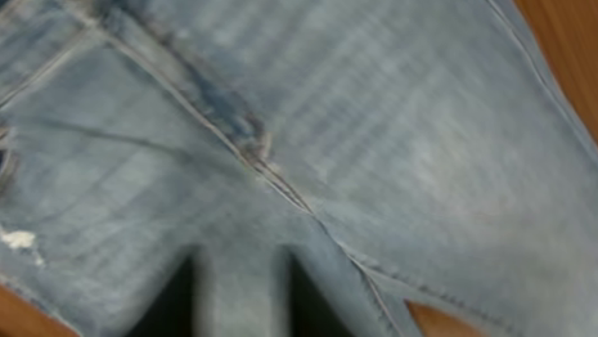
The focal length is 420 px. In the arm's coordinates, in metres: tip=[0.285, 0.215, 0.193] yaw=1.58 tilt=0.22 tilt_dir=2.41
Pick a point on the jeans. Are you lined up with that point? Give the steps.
Jeans: at (211, 75)
Going straight down, the gripper lands at: (198, 81)
Offset right in the image ~ 0.009 m
Offset up in the image ~ 0.004 m
Image right, in the arm's axes = (cos(yaw), sin(yaw)) = (cos(1.58), sin(1.58)) = (-0.009, 1.000)
Image up, in the arm's axes = (-sin(yaw), cos(yaw)) = (-1.000, -0.009)
Move = offset right * image right + offset up * image up = 0.009 * (-0.009, 1.000) + 0.004 * (-1.000, -0.009) = (-0.004, 0.009) m
Target = tip + move = (0.285, 0.215) + (-0.004, 0.009) = (0.281, 0.224) m
Length of the move = sqrt((-0.004)**2 + 0.009**2) = 0.010 m
Lined up (within 0.02 m)? 0.010 < 0.02, so yes
